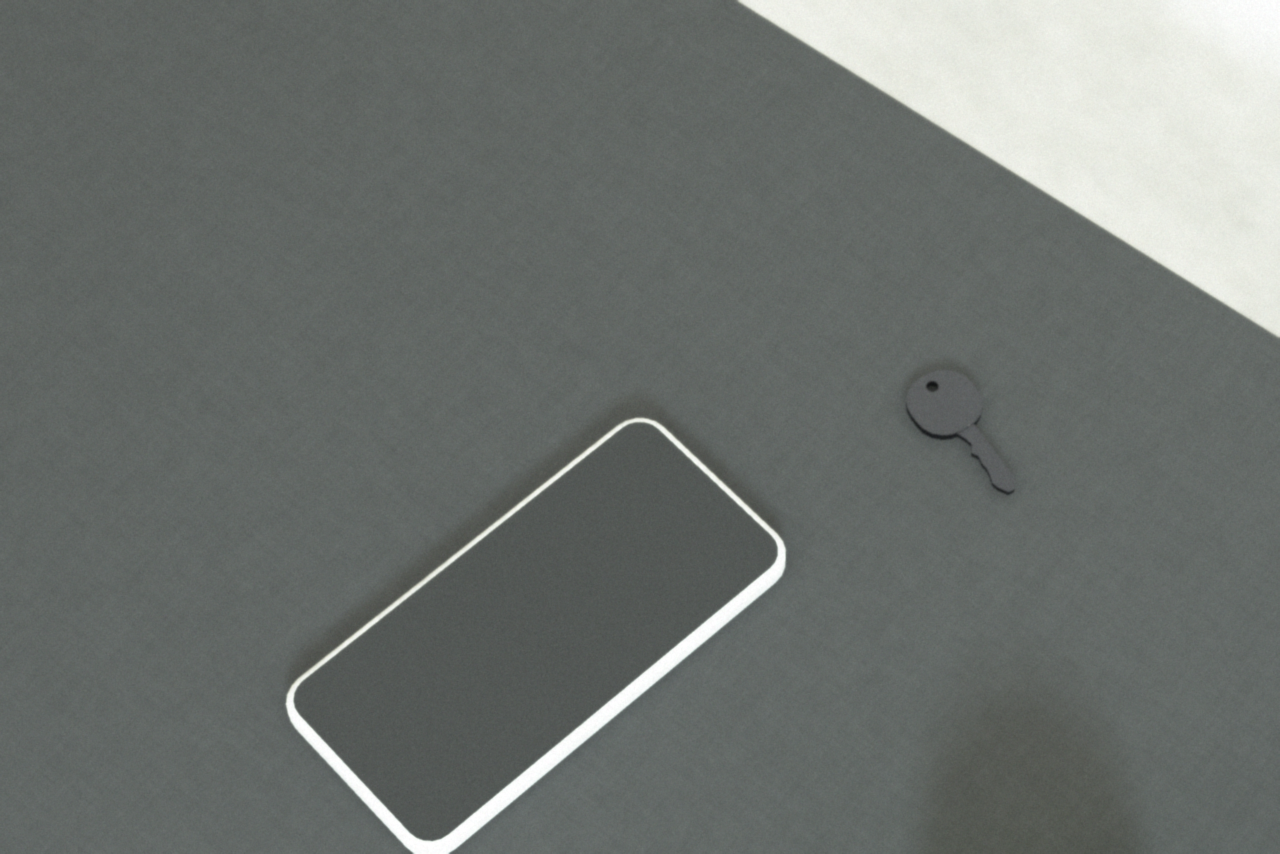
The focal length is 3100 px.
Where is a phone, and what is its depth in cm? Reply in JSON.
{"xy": [534, 635], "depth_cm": 93.2}
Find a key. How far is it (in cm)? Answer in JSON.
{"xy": [956, 419], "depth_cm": 97.1}
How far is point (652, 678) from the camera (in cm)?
92.7
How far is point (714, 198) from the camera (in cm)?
102.0
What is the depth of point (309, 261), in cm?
101.2
